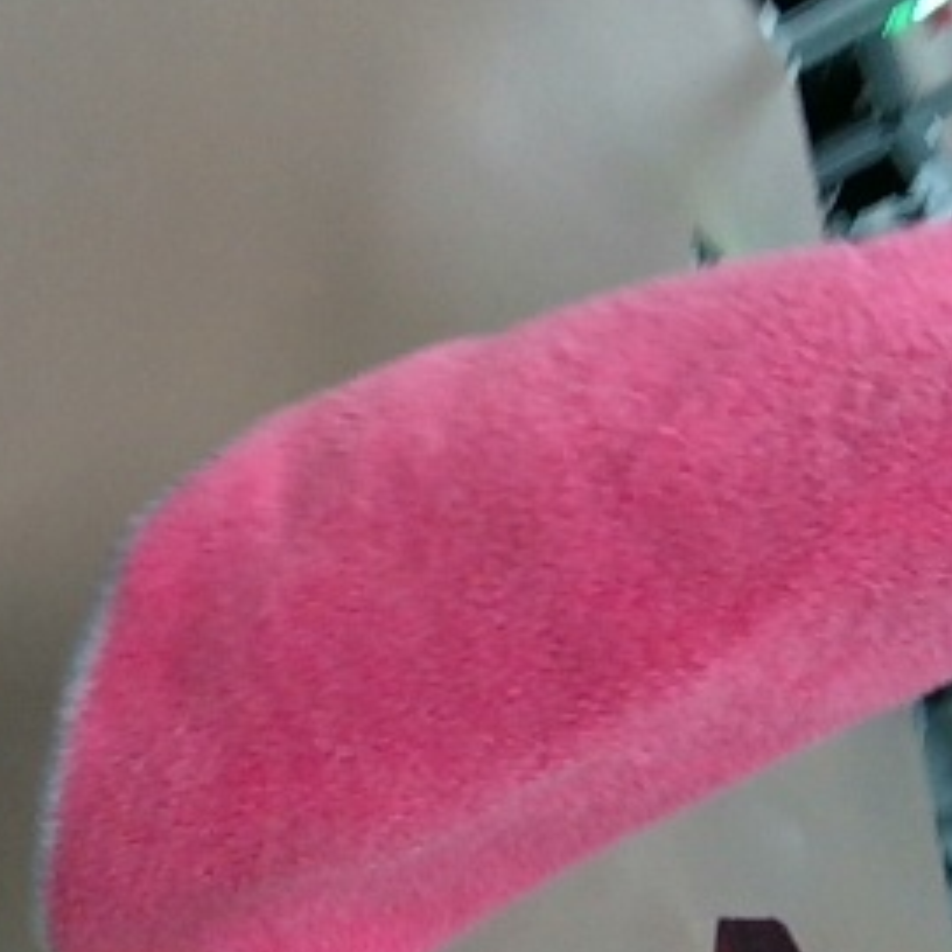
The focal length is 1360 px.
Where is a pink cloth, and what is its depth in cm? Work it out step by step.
Position in the image: (677, 593)
Endpoints: (644, 289), (864, 715)
Span in pixels = √((864 − 644)² + (715 − 289)²) = 479 px
Physical span ≈ 7.7 cm
Depth = focal length × physical span / span in pixels = 1360 × 7.7 / 479 = 21.9 cm
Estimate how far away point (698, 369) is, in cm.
20.9
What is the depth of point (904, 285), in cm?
20.6
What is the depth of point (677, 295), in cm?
22.5
